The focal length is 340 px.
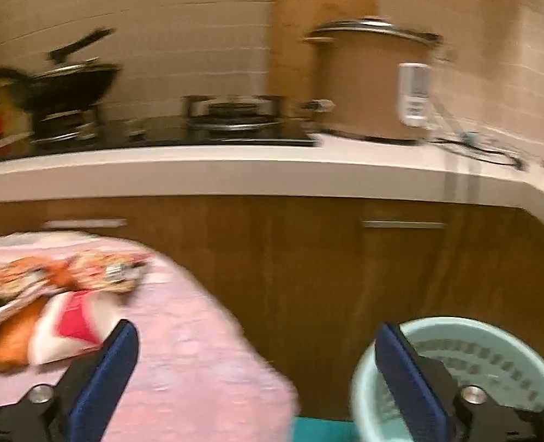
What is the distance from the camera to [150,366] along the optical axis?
249mm

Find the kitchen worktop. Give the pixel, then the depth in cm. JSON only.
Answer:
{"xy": [205, 172], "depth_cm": 43.5}

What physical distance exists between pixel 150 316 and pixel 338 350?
41.3 centimetres

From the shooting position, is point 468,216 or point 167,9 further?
point 167,9

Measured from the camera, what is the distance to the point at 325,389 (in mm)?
644

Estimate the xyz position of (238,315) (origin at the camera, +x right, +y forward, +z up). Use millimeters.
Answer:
(-57, 553, -160)

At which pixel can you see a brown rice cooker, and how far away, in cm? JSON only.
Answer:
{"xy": [369, 81], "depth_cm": 55.6}

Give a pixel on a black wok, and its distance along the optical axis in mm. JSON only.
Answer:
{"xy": [75, 86], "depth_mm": 578}

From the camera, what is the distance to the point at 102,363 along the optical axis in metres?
0.080

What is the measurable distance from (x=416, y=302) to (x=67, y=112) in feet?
2.801

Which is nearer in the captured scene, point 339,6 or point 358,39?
point 358,39

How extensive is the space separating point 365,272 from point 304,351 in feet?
0.644

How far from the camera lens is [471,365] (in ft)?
1.216

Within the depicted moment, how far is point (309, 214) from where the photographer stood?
0.483 metres

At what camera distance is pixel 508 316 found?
0.512 meters

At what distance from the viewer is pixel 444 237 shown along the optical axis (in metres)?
0.511

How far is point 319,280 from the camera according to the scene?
1.747 feet

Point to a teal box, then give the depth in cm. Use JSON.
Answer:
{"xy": [320, 435], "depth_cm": 47.2}

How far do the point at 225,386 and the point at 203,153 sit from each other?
0.319m

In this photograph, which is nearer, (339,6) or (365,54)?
(365,54)

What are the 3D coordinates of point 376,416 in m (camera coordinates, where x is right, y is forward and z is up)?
(0.152, 0.406, -0.276)
